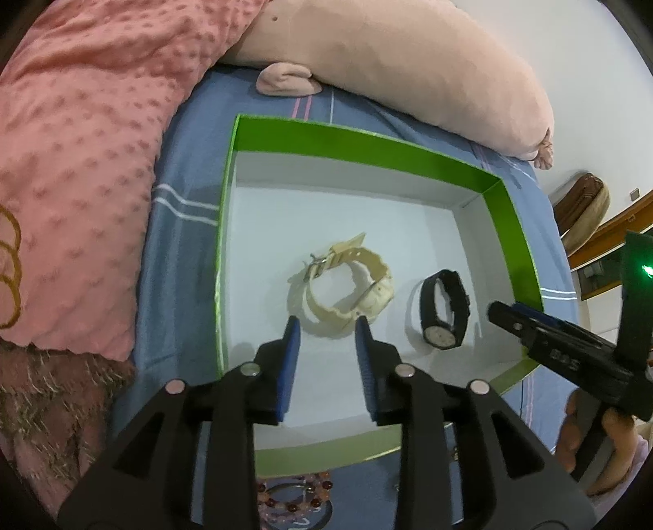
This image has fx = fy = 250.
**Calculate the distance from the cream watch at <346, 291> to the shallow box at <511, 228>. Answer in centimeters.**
19.5 cm

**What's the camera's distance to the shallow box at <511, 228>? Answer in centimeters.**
21.7 cm

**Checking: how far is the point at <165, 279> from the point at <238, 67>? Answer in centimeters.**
31.0 cm

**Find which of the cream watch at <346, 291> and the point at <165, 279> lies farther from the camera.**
the cream watch at <346, 291>

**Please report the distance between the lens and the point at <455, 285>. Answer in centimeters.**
19.7 cm

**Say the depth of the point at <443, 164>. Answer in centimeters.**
20.2 cm

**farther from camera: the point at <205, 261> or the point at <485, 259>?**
the point at <485, 259>

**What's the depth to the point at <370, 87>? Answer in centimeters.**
27.3 cm

